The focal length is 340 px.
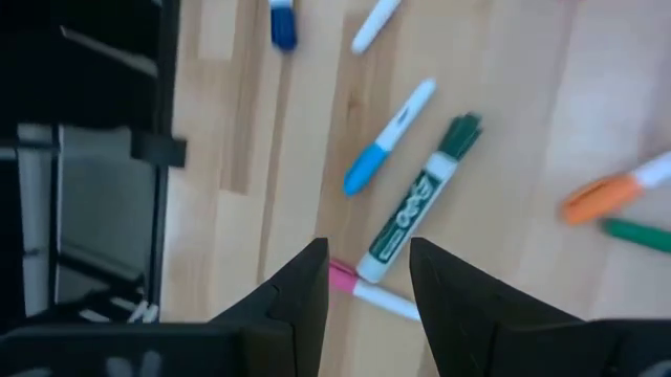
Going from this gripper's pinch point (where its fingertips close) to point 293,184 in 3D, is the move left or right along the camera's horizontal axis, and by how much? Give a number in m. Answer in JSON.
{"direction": "left", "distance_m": 0.043}

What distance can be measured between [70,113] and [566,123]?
0.404 m

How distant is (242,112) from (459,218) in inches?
6.90

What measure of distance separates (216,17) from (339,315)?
0.246 metres

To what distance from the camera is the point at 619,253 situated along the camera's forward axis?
0.187m

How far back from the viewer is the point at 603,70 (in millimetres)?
183

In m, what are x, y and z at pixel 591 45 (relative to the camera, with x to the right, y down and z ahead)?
(0.139, -0.079, 0.184)

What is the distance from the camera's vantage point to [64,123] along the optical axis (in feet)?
1.060

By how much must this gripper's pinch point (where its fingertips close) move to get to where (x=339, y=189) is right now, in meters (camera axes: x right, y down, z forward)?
(-0.009, -0.019, 0.131)

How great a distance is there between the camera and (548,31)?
7.47 inches

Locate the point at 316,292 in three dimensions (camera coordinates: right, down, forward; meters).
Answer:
(-0.005, 0.024, 0.079)

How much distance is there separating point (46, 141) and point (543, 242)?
436 mm

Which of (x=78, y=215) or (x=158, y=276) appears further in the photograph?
(x=78, y=215)

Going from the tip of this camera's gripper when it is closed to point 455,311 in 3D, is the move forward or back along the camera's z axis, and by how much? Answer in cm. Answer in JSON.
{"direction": "back", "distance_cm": 3.5}

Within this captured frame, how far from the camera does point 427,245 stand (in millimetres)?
99

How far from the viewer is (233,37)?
25.9 centimetres

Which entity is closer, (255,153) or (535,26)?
(535,26)

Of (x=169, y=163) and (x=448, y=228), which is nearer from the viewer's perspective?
(x=448, y=228)

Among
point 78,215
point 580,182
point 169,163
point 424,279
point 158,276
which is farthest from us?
point 78,215

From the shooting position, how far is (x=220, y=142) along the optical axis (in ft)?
0.890

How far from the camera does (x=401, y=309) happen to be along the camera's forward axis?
0.743 ft

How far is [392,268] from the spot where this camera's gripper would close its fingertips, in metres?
0.130

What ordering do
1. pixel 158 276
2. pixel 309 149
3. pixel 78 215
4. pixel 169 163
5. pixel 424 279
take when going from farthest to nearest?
pixel 78 215 > pixel 158 276 > pixel 169 163 > pixel 309 149 > pixel 424 279

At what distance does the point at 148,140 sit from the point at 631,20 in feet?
1.098

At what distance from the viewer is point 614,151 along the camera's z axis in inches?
7.24

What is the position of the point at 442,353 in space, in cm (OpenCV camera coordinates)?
(2.6, 4.0, 8.2)

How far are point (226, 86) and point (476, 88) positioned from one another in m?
0.181
